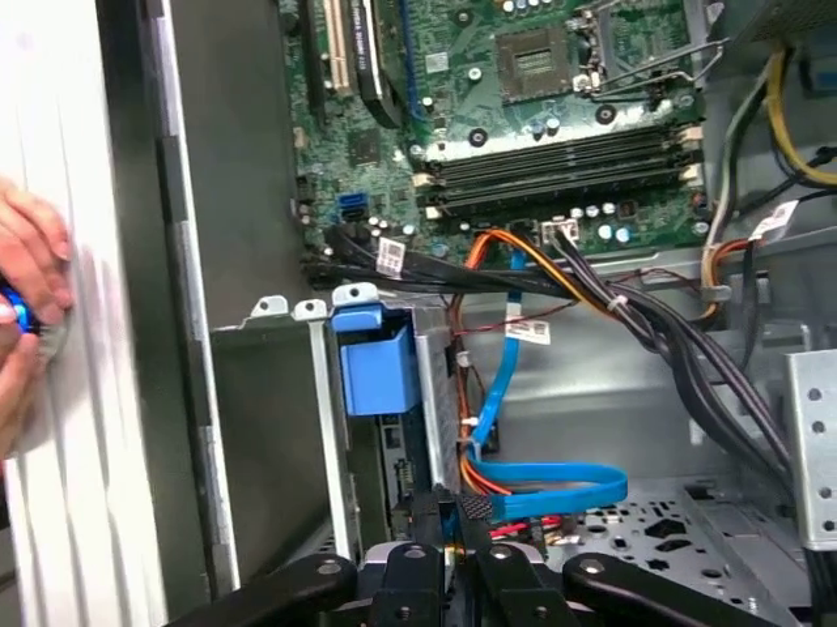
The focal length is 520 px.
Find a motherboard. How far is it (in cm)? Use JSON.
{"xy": [451, 120], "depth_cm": 32.1}
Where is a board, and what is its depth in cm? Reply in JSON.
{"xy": [349, 156], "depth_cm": 33.5}
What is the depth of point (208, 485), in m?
0.191
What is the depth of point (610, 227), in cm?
29.7
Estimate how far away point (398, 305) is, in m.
0.197
